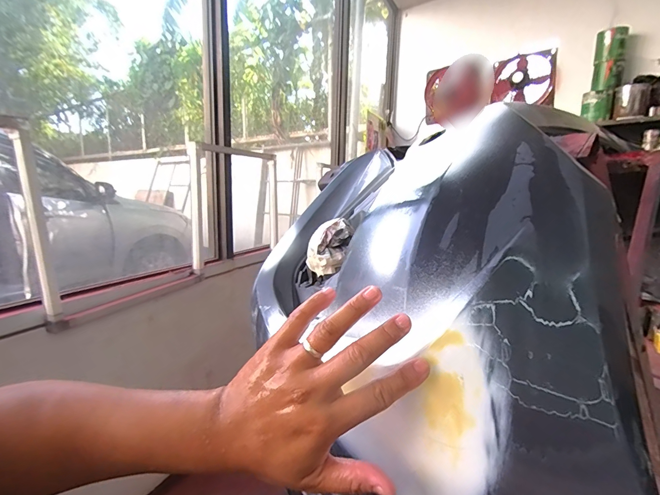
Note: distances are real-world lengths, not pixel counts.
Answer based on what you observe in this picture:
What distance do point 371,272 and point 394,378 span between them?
0.14 m

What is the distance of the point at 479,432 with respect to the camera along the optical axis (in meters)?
0.26

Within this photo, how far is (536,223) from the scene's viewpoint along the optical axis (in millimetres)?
331

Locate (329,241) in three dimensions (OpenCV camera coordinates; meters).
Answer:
(-0.001, -0.009, 0.489)

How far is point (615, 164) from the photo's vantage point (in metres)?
0.98

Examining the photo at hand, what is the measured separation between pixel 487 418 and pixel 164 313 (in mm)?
1218

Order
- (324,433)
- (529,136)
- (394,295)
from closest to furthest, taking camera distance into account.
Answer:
1. (324,433)
2. (394,295)
3. (529,136)

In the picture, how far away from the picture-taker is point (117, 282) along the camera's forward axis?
1.09 m

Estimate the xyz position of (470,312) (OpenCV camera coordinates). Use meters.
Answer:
(0.118, 0.055, 0.291)

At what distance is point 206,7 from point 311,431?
1.50 meters

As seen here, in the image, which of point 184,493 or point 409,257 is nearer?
point 409,257

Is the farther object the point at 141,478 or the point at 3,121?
the point at 141,478

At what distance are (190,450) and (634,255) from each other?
101.3 cm

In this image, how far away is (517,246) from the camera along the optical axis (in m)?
0.32

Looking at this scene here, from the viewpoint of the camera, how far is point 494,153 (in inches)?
16.01

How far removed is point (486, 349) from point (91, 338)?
110.8cm

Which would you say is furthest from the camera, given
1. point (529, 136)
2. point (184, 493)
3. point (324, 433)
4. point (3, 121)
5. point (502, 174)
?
point (184, 493)

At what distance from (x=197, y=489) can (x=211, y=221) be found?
96.0cm

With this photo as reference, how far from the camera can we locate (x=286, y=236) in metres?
0.59

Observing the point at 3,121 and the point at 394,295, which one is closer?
the point at 394,295

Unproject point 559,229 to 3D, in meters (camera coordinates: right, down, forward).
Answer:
(0.214, -0.017, 0.324)

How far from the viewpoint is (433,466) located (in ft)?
0.88

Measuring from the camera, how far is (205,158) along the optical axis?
132.3cm
